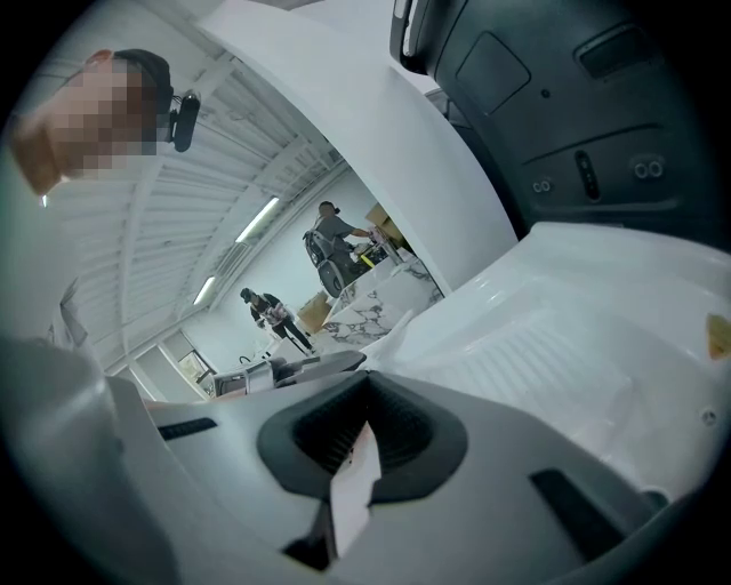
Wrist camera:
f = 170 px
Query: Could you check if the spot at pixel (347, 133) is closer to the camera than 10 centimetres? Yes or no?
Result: no
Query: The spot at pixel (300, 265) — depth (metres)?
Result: approx. 3.992 metres
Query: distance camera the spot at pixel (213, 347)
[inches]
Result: approx. 151.7 inches
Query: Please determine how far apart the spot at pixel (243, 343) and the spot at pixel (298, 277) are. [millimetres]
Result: approx. 2594 millimetres
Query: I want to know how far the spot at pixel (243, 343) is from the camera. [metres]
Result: approx. 4.193 metres
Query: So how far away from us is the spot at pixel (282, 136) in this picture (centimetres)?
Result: approx. 181.9 centimetres
